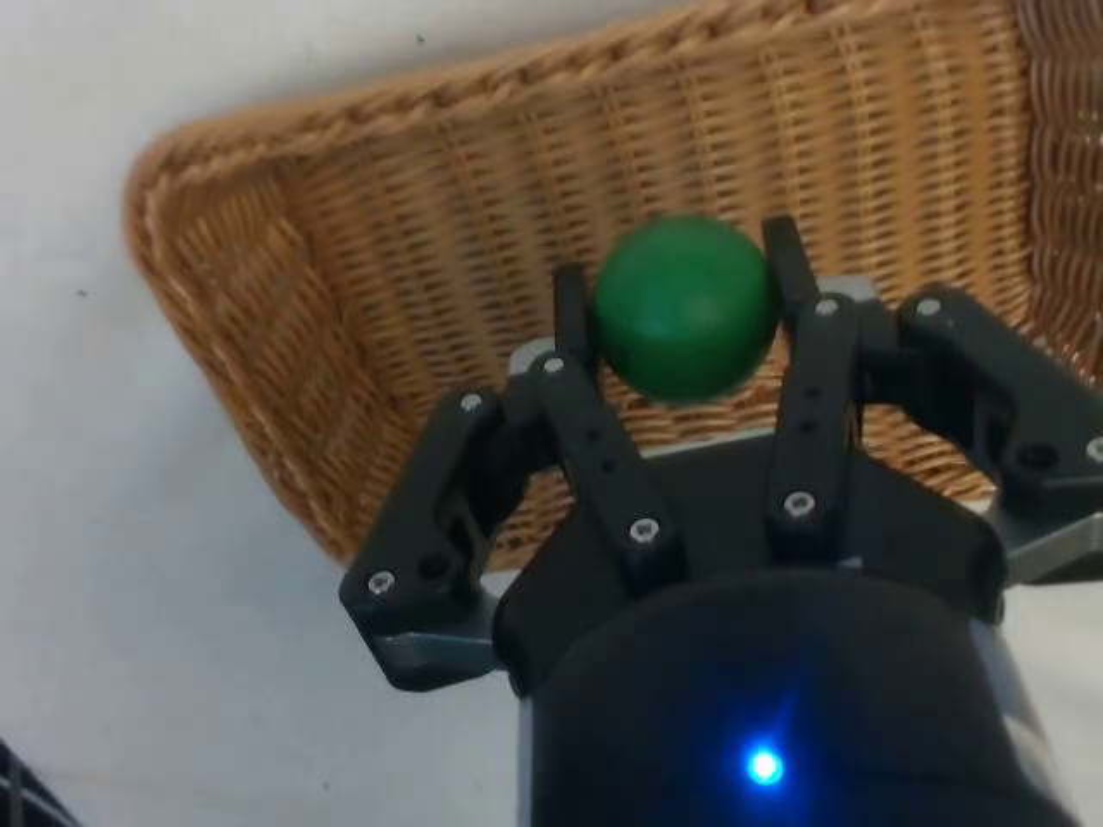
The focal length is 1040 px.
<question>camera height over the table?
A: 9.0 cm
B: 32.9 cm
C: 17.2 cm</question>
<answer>B</answer>
